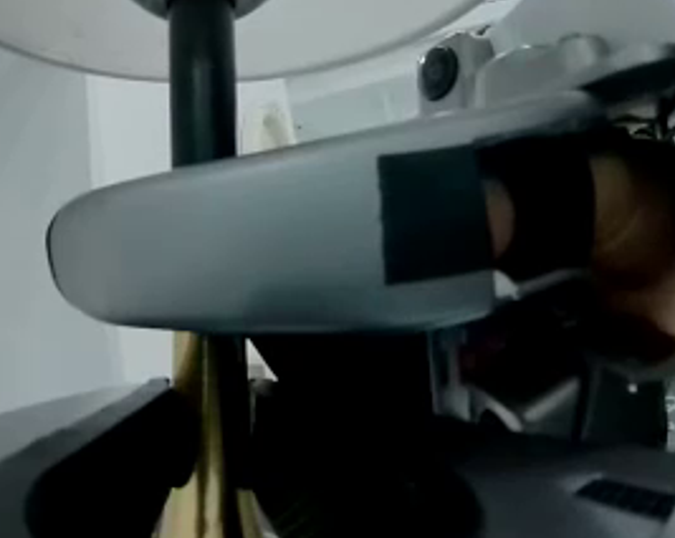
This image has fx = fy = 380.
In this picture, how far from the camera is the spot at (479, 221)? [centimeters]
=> The depth is 5.1 centimeters.
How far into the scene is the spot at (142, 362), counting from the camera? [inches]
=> 10.2 inches from the camera.
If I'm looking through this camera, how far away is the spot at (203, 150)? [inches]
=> About 3.1 inches.
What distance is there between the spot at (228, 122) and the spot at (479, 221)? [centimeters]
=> approx 5.8 centimeters
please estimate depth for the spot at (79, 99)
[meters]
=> Its depth is about 0.226 meters.
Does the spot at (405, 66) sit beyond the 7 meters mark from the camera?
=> no
